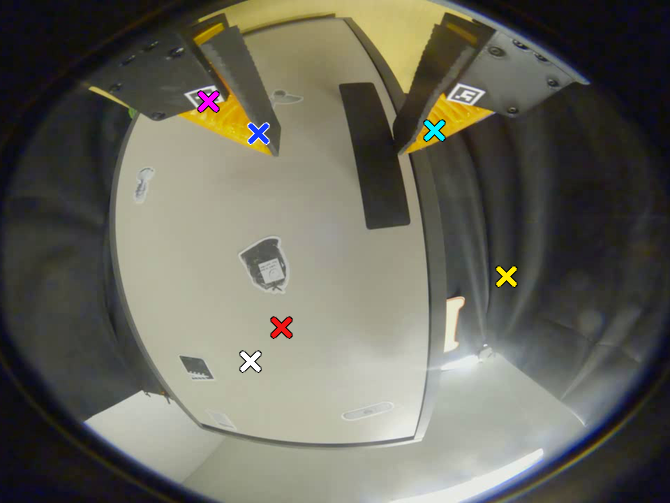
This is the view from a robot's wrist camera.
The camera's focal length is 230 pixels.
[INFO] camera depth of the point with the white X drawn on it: 20 cm
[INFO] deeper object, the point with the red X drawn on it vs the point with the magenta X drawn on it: The point with the red X drawn on it
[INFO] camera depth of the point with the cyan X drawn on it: 10 cm
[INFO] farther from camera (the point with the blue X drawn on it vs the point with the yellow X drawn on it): The point with the yellow X drawn on it
